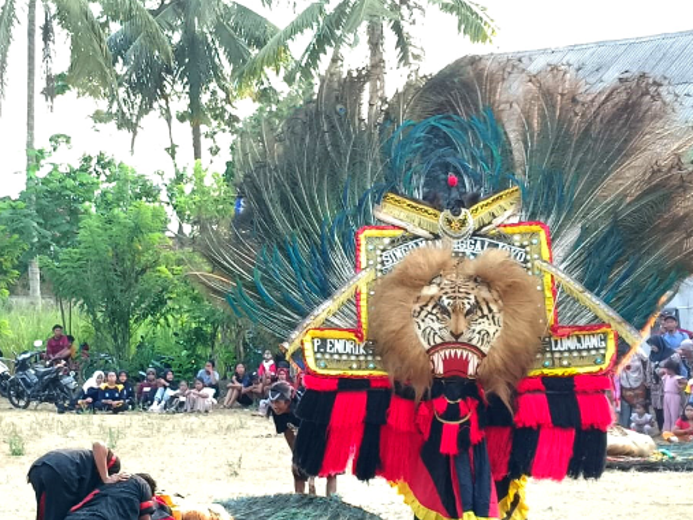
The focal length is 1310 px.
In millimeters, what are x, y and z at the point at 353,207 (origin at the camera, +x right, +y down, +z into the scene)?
(39, -307, 7711)

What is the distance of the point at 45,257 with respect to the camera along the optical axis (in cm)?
2516

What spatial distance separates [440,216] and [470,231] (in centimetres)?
18

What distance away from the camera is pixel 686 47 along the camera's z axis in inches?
936

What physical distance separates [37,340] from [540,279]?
1959cm

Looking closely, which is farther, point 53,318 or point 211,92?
point 211,92

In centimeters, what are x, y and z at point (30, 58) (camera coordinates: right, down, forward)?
(-678, -433, 2812)

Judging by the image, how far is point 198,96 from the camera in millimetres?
30392

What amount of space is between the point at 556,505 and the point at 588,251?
12.0 ft

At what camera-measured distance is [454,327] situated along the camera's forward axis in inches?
262

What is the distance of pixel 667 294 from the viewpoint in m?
7.61

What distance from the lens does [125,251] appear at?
22.5 metres

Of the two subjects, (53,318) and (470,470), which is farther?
(53,318)

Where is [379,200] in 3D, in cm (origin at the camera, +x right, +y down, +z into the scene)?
(19, -34, 759)

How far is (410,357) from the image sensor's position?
22.1 ft

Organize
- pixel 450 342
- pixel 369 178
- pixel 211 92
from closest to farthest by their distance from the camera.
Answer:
pixel 450 342, pixel 369 178, pixel 211 92

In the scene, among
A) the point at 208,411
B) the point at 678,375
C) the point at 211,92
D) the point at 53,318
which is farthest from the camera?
the point at 211,92

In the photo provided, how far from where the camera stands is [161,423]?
17781 millimetres

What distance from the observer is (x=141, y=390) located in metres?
20.6

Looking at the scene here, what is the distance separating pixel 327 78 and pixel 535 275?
6.78 ft

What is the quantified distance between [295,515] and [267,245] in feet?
8.09

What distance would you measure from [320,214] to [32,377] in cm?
1380

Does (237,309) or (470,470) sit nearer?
(470,470)
